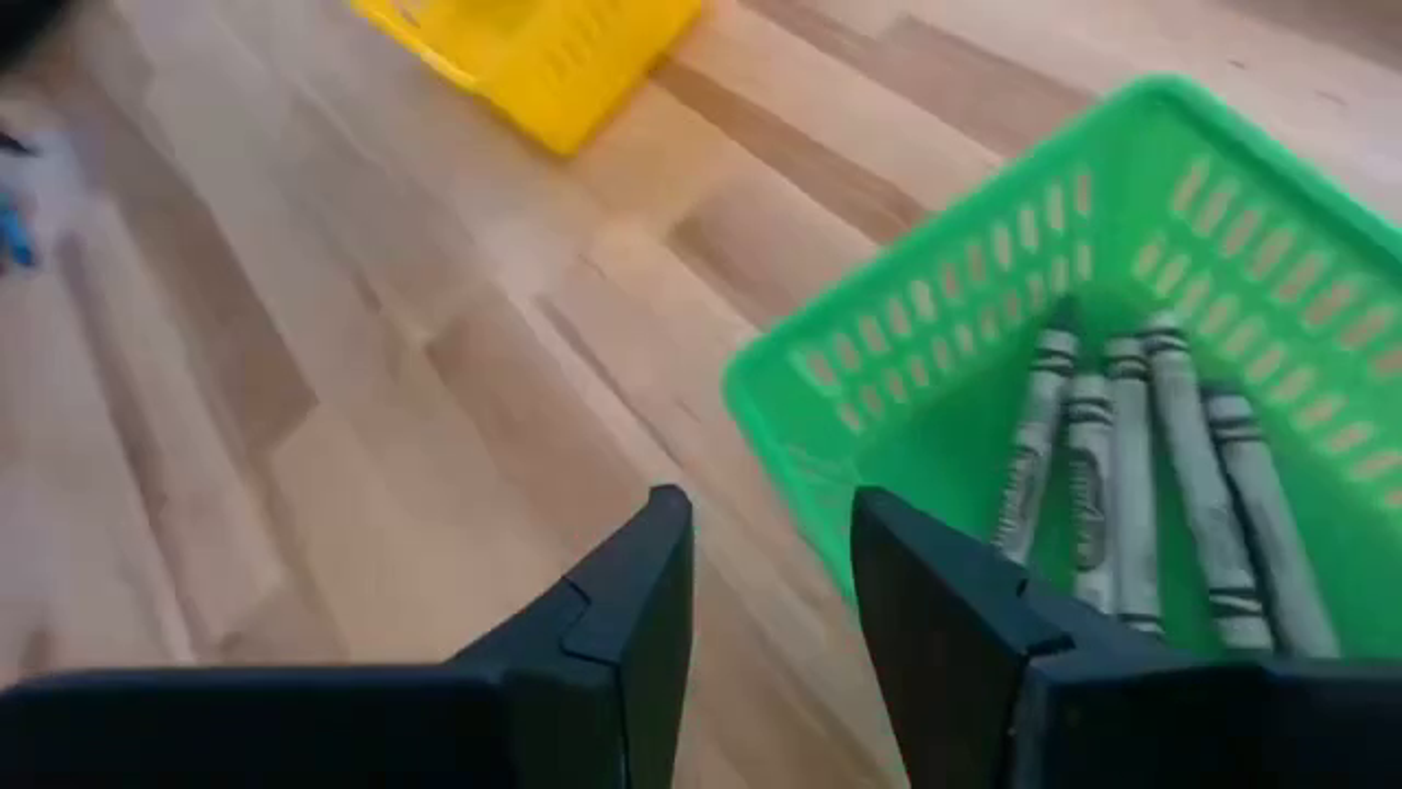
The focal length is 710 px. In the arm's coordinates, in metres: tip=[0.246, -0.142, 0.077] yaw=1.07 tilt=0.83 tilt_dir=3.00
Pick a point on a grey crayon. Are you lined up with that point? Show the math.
Grey crayon: at (1297, 605)
Going straight down, the gripper lands at: (825, 548)
Gap right in the image ≈ 0.088 m
Gap up in the image ≈ -0.008 m
Image right, in the arm's axes = (cos(yaw), sin(yaw)) = (cos(1.07), sin(1.07)) = (0.480, 0.877)
Image up, in the arm's axes = (-sin(yaw), cos(yaw)) = (-0.877, 0.480)
Move = gap right * image right + gap up * image up = 0.088 * (0.480, 0.877) + (-0.008) * (-0.877, 0.480) = (0.049, 0.073) m
New position = tip + move = (0.246, -0.142) + (0.049, 0.073) = (0.295, -0.069) m
Length of the move = sqrt(0.049^2 + 0.073^2) = 0.088 m
Lined up (within 0.02 m)? 0.088 >= 0.02, so no
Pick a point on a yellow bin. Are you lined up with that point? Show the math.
Yellow bin: at (548, 55)
Going straight down, the gripper lands at: (825, 548)
Gap right in the image ≈ -0.082 m
Gap up in the image ≈ 0.162 m
Image right, in the arm's axes = (cos(yaw), sin(yaw)) = (cos(1.07), sin(1.07)) = (0.480, 0.877)
Image up, in the arm's axes = (-sin(yaw), cos(yaw)) = (-0.877, 0.480)
Move = gap right * image right + gap up * image up = -0.082 * (0.480, 0.877) + 0.162 * (-0.877, 0.480) = (-0.181, 0.006) m
New position = tip + move = (0.246, -0.142) + (-0.181, 0.006) = (0.065, -0.136) m
Length of the move = sqrt((-0.181)^2 + 0.006^2) = 0.181 m
Lined up (within 0.02 m)? 0.181 >= 0.02, so no
